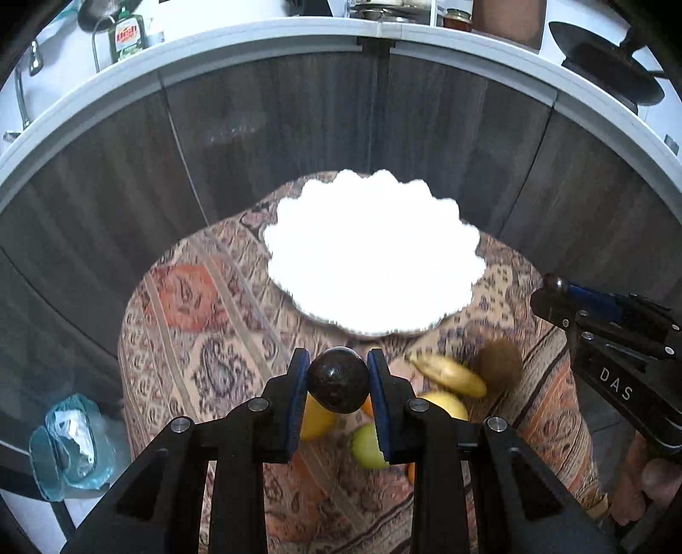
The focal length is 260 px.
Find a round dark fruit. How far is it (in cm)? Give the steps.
Pixel: (337, 376)
Opposite edges: (318, 402), (361, 358)
Span in pixels = sqrt((361 - 318)**2 + (402 - 358)**2) = 62 px
True span ~ 2.7 cm
Depth = focal length * true span / span in pixels = 260 * 2.7 / 62 = 11.3 cm
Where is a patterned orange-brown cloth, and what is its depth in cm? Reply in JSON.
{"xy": [209, 327], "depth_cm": 30.9}
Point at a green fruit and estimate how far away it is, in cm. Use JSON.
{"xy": [365, 451], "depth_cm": 20.3}
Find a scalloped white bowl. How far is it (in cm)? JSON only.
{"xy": [373, 256], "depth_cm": 38.3}
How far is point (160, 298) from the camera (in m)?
0.33
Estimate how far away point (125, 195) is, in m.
0.31
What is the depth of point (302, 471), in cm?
21.7
